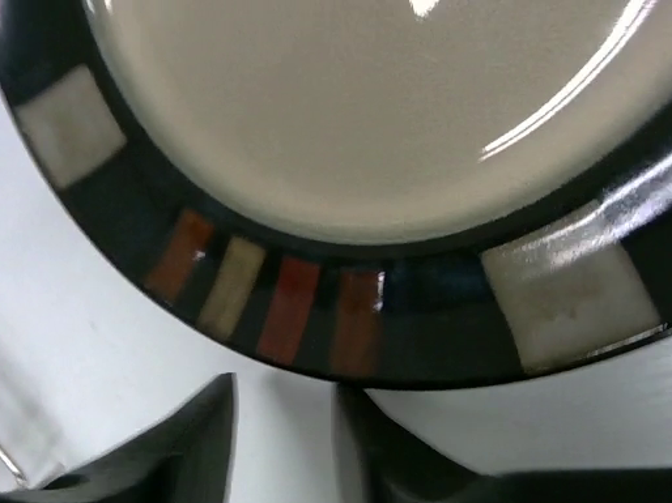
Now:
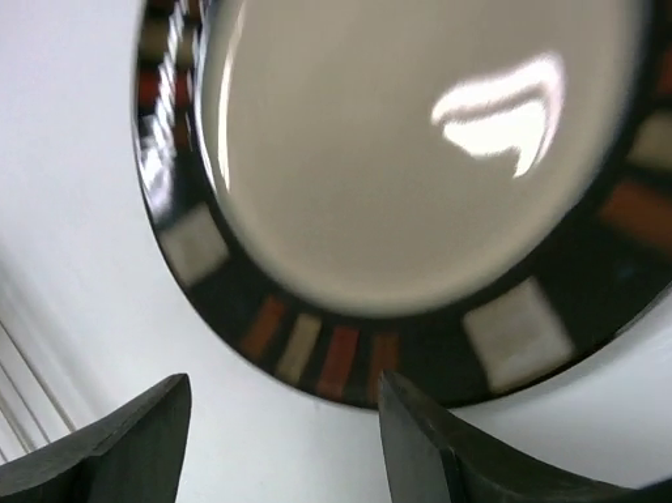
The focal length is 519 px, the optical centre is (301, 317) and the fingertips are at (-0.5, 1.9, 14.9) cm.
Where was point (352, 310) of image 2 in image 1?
[310, 231]
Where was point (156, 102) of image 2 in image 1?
out of view
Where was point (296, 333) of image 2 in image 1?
[227, 267]
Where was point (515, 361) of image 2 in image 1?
[563, 327]
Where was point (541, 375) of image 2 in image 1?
[606, 350]
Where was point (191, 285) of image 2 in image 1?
[69, 186]
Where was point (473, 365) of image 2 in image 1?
[499, 328]
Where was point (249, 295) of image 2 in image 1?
[156, 206]
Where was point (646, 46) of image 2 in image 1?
out of view
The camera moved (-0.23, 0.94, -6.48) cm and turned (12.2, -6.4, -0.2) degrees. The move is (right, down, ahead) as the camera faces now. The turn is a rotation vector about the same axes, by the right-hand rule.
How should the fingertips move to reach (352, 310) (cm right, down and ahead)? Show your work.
In image 1: (310, 231)
Lens distortion: small
Without the rotation = (310, 231) rotated by (-12.2, 6.4, 0.2) degrees = (368, 342)
Disparity in y = 342 - 310 = 32 px
Pixels from centre = 342 - 317 = 25 px
Depth = (focal length * move down - pixels from centre * move ahead) / disparity = (519 * 0.94 - 25 * (-6.48)) / 32 = (487.86 - (-162)) / 32 = 649.86 / 32 = 20.3 cm
Right of the camera = (x - centre x) * depth / focal length = (352 - 301) * 20.3 / 519 = 2.0 cm
Down from the camera = (y - centre y) * depth / focal length = (310 - 317) * 20.3 / 519 = -0.3 cm
From the fingertips = (right, down, depth) - fingertips = (2.0, -0.3, 20.3) - (-0.5, 1.9, 14.9) = (2.5, -2.2, 5.4) cm
Is that point where the fingertips would close? no
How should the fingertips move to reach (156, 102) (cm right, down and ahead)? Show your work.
In image 1: out of view, so can't triangulate
Estimated depth ≈ 23.9 cm
Right of the camera ≈ -6.8 cm
Down from the camera ≈ -10.0 cm
From the fingertips = (right, down, depth) - fingertips = (-6.8, -10.0, 23.9) - (-0.5, 1.9, 14.9) = (-6.3, -11.9, 9.0) cm
Is that point where the fingertips would close? no
